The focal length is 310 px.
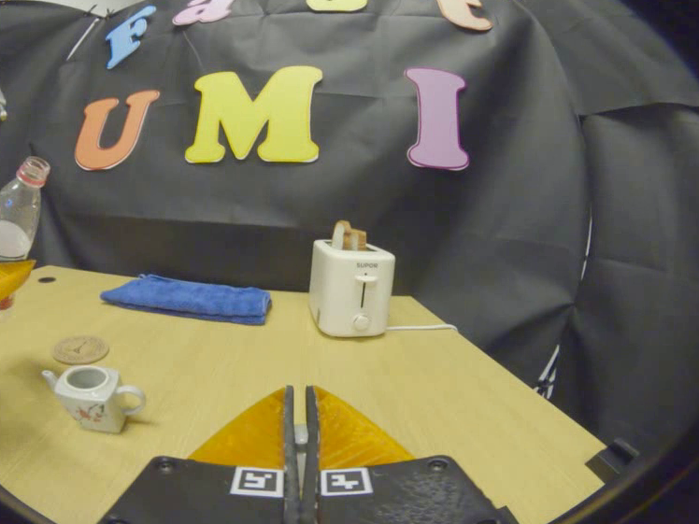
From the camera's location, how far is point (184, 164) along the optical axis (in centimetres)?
70.2

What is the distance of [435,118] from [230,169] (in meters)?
0.543

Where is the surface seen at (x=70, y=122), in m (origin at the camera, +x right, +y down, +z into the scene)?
(-0.948, -0.604, 0.641)

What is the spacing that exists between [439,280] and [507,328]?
0.271m

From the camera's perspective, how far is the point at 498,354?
2.587 ft

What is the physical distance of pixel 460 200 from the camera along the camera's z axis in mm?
733

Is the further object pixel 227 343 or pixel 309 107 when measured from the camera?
pixel 309 107

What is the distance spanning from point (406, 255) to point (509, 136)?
0.476 m

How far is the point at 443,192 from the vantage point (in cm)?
73.2

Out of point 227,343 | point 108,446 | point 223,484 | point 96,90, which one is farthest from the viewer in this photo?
point 96,90

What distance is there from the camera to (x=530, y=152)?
69.0 centimetres

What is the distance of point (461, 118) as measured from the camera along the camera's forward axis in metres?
0.688

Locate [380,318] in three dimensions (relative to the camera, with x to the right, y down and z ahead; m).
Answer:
(0.058, 0.112, 0.539)

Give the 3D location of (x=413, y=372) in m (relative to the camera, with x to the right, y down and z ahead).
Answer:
(0.101, 0.182, 0.426)

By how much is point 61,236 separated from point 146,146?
0.499 meters

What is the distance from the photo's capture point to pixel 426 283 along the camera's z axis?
2.513ft

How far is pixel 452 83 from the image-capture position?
667 mm

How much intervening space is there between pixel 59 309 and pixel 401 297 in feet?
2.715

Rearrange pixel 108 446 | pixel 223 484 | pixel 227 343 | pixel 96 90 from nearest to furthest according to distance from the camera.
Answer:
pixel 223 484 < pixel 108 446 < pixel 227 343 < pixel 96 90

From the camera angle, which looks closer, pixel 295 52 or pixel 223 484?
pixel 223 484

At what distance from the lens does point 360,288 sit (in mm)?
517

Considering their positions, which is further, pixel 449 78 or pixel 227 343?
pixel 449 78

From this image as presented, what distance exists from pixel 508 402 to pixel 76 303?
32.35 inches
